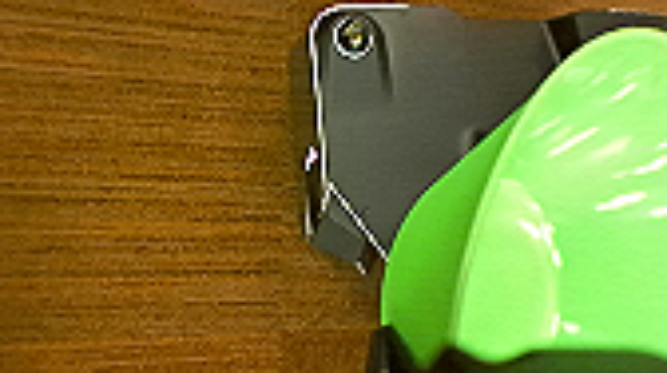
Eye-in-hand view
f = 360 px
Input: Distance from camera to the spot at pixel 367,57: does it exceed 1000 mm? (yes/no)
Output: no
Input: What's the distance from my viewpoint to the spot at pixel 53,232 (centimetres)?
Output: Roughly 65 cm from the viewpoint.
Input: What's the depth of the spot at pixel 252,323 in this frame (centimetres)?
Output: Approximately 70 cm.
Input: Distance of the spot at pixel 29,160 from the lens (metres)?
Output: 0.66 m from the camera.
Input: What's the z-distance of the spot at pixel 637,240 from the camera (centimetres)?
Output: I'd say 17 cm.
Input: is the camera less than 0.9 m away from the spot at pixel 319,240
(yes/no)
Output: yes
